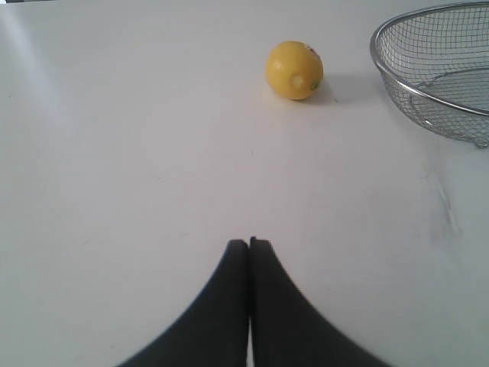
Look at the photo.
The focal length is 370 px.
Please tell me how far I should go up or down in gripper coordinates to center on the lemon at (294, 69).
up by 3.2 cm
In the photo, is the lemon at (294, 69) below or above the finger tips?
above
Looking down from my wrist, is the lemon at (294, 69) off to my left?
no
